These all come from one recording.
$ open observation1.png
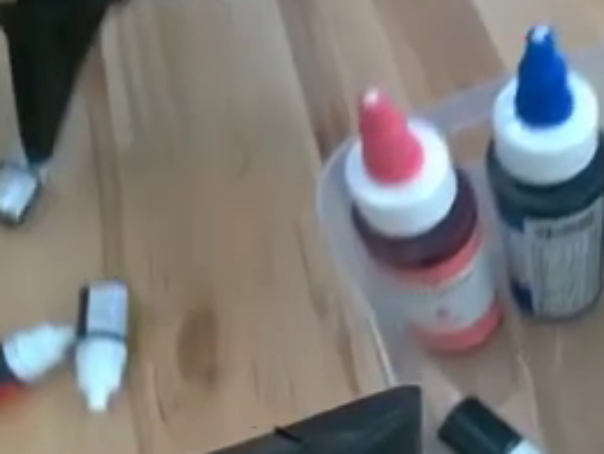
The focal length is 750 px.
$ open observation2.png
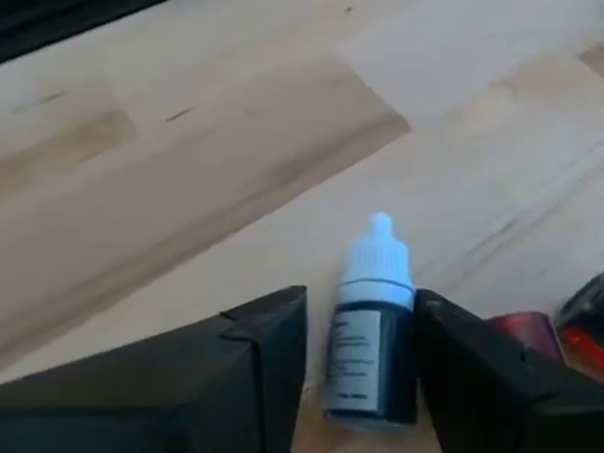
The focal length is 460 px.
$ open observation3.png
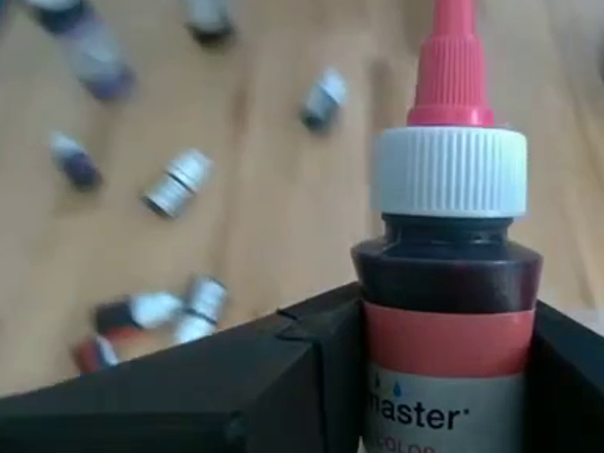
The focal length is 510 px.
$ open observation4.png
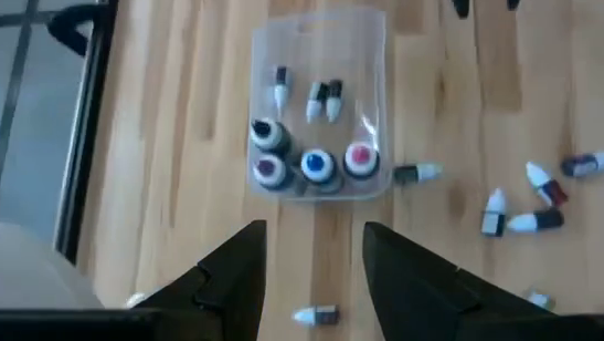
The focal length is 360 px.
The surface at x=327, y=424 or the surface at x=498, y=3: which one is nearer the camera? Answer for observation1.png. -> The surface at x=327, y=424.
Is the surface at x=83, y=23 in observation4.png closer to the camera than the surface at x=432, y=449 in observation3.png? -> Nope.
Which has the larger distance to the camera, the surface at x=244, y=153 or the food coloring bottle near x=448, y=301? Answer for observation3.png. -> The surface at x=244, y=153.
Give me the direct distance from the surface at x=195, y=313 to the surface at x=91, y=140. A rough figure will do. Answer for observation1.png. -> About 0.11 metres.
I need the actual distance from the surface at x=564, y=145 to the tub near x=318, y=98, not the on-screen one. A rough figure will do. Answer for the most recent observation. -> About 0.26 metres.
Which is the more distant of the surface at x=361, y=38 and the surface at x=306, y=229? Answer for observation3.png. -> The surface at x=361, y=38.
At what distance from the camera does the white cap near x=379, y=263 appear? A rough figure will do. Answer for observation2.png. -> About 0.11 metres.
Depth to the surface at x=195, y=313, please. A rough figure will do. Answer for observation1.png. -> About 0.31 metres.
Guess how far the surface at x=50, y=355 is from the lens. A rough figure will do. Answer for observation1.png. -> About 0.31 metres.
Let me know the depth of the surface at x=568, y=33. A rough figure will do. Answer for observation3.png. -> About 0.38 metres.
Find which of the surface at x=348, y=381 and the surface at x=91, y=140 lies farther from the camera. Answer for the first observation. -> The surface at x=91, y=140.
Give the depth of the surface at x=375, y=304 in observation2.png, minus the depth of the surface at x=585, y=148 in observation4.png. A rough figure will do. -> -0.27 metres.
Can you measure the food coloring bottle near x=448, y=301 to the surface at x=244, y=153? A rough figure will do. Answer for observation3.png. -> About 0.31 metres.
